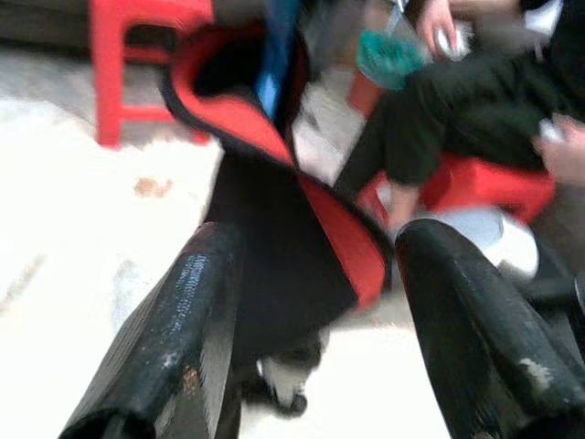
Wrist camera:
Point to the seated person. It may not be in the frame, in which case answer 'not visible'. -> (438,118)
